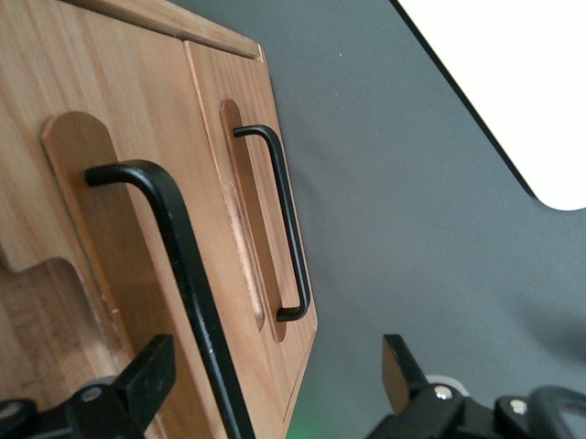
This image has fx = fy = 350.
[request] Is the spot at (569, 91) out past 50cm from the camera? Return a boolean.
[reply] False
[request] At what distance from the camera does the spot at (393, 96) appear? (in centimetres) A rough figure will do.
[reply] It's about 36cm away.
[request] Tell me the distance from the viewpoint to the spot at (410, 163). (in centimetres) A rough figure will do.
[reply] Estimated at 37cm.
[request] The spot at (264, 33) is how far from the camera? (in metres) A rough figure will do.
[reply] Close to 0.37m.
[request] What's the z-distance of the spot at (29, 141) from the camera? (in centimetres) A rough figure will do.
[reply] I'd estimate 12cm.
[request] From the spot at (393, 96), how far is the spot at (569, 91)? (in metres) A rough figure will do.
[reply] Around 0.15m.
